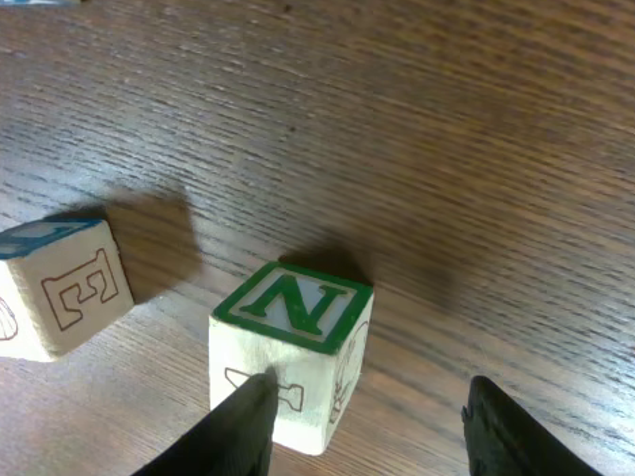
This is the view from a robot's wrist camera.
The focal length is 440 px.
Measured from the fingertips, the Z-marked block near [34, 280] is 89 millimeters away.
